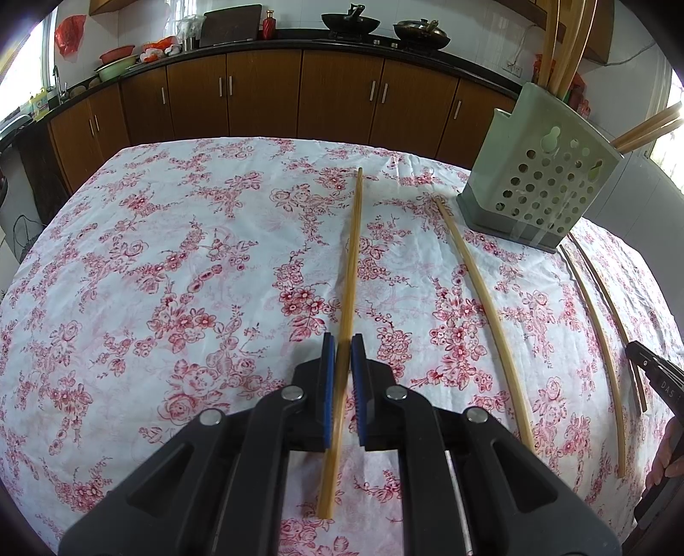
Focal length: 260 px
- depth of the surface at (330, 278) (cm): 15.7
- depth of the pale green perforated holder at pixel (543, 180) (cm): 16.0
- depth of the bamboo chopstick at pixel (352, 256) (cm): 16.8
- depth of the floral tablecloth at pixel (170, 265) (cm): 14.6
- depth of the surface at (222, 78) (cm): 91.8
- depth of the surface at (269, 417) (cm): 6.7
